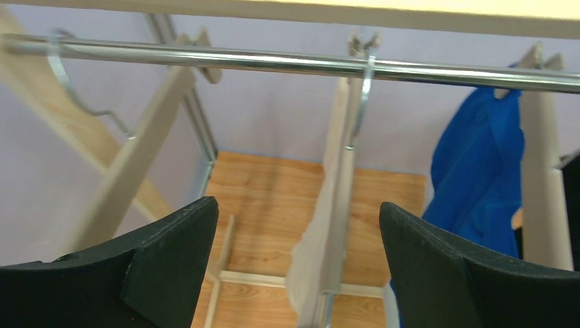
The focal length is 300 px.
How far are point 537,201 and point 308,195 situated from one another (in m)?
0.55

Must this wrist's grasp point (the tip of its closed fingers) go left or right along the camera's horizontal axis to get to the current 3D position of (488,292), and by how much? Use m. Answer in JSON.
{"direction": "right", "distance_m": 0.042}

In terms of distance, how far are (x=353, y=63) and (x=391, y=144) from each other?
0.57m

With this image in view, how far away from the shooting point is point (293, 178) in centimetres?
74.9

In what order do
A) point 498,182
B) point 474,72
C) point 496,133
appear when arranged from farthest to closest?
point 496,133
point 498,182
point 474,72

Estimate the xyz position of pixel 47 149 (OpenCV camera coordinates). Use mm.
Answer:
(-272, -20, 321)

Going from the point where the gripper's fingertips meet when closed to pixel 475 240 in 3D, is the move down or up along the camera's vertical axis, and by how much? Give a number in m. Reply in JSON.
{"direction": "down", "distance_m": 0.047}

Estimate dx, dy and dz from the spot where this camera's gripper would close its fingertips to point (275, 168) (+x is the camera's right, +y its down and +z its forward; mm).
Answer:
(-51, -15, 614)

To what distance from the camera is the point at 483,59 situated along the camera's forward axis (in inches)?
18.46

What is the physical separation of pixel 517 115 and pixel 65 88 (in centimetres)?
36.3

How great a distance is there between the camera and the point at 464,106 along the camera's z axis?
1.171 feet

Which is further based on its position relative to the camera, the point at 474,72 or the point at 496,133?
the point at 496,133

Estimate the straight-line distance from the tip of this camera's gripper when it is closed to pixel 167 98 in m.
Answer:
0.14

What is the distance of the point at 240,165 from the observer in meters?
0.77

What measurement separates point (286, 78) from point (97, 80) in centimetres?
30.5

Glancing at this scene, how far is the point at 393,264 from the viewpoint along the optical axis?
0.12 meters

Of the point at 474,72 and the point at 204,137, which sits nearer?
the point at 474,72

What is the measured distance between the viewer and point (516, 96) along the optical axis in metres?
0.28

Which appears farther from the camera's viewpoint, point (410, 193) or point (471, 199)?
point (410, 193)

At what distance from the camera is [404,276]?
109mm

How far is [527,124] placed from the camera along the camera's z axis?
0.784 feet

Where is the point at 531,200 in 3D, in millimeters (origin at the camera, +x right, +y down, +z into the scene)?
(164, 23, 203)

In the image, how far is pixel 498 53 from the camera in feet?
1.50

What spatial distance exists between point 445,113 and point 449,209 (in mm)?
339

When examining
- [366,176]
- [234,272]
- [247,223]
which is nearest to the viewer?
[234,272]

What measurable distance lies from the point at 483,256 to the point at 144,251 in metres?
0.09

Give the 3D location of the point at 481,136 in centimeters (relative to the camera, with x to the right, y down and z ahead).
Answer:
(19.5, -3.2, 30.8)
